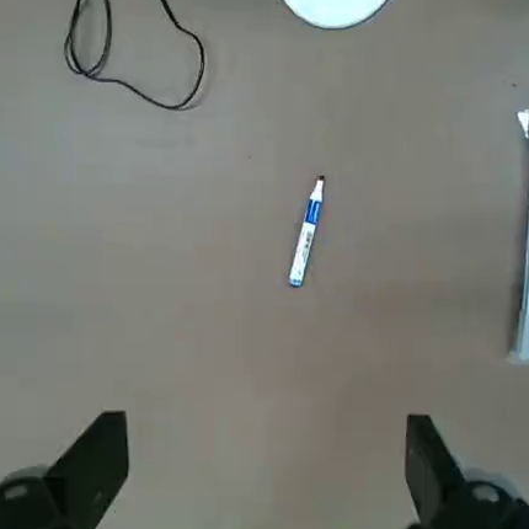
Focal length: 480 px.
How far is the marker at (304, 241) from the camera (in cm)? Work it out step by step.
Physical size ≈ 13.4 cm
Edge pixels: (294, 285), (321, 176)
Size in pixels = sqrt((321 - 294)^2 + (285 - 176)^2) = 112 px
Depth = focal length * physical size / size in pixels = 480 * 13.4 / 112 = 57.4 cm
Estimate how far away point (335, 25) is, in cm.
52.5
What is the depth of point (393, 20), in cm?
52.5
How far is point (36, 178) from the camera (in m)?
0.58
